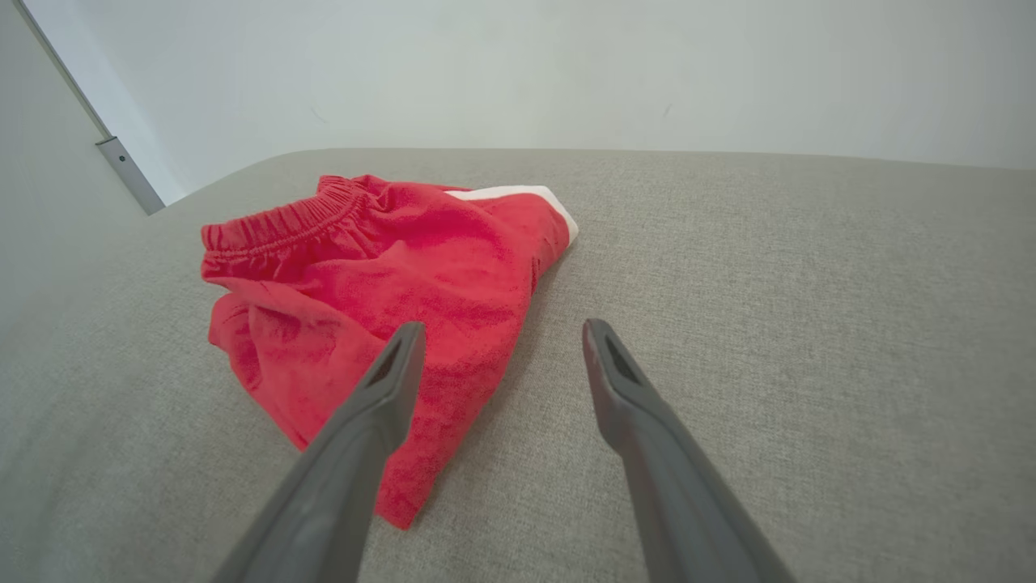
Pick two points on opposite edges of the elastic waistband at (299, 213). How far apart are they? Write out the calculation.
Real size ≈ 8.0 cm
Edges: (208, 252), (361, 187)
Size in the image = √((361 − 208)² + (252 − 187)²) = 166 px
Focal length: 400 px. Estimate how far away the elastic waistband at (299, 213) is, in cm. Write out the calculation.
Distance = focal length × real size ÷ size in the image = 400 × 8.0 ÷ 166 = 19.3 cm
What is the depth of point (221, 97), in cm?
74.5
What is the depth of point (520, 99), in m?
0.56
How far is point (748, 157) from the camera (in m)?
0.33
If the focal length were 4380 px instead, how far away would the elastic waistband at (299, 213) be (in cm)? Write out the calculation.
Distance = focal length × real size ÷ size in the image = 4380 × 8.0 ÷ 166 = 211.1 cm
